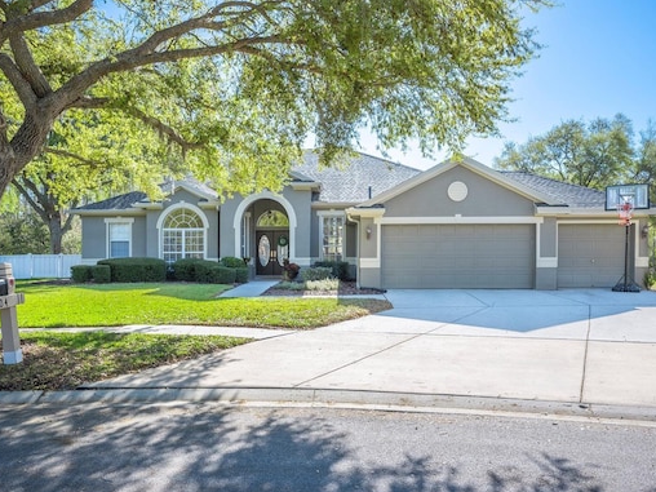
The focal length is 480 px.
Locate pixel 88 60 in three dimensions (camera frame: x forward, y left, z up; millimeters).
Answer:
(10053, 5041, 3915)

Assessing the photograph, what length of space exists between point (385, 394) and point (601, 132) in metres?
33.9

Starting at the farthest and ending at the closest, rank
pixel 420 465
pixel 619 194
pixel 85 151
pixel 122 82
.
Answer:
pixel 619 194 > pixel 85 151 > pixel 122 82 > pixel 420 465

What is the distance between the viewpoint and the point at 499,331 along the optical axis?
8953 mm

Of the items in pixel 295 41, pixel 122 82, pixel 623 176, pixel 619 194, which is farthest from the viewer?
pixel 623 176

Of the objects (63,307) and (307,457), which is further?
(63,307)

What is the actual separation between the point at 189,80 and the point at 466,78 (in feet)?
18.9

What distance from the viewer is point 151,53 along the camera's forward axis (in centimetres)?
784

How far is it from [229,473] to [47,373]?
373 centimetres

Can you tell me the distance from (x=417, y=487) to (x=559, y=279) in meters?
14.5

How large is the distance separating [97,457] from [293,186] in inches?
633

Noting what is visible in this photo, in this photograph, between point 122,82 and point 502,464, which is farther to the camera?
point 122,82

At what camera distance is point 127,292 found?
15.0 m

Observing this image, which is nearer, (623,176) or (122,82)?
(122,82)

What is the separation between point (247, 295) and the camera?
1473 cm

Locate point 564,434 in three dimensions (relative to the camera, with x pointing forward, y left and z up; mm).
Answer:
(4451, -2206, -1755)

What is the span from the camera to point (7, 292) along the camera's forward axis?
6.29 m

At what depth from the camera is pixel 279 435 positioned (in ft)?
14.6

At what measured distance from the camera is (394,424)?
15.5ft

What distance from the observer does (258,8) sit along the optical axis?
23.4ft

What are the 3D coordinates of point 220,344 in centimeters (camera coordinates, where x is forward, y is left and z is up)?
(781, 176, -160)

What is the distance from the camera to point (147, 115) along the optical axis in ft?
30.9

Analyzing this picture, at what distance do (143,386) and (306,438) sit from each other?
2.45 meters
